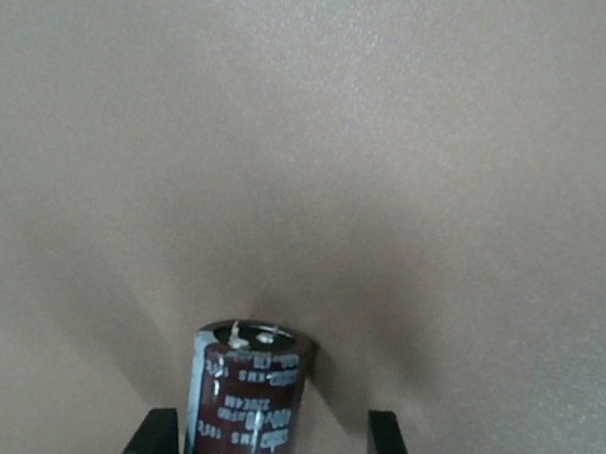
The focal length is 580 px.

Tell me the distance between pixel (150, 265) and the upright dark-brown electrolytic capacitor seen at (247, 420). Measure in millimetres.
56 mm
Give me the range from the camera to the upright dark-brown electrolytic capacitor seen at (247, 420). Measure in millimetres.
138 mm
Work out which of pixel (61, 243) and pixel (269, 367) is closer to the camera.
Pixel (269, 367)
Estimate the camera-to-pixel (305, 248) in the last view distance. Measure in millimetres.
162 mm
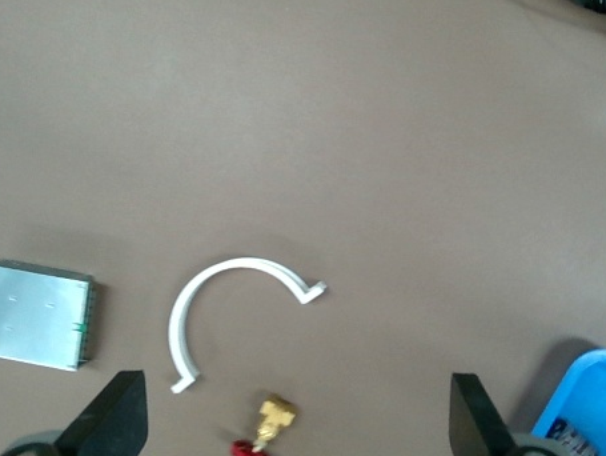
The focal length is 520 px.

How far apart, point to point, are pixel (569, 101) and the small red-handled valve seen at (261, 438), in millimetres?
487 mm
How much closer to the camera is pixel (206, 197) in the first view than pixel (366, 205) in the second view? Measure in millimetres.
397 mm
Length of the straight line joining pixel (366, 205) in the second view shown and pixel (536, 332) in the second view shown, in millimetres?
229 mm
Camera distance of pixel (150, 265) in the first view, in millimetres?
169 mm
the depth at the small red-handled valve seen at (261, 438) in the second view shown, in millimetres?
561 mm
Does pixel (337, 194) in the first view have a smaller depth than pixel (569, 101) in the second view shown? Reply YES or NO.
YES
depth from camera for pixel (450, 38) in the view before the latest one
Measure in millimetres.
149 mm
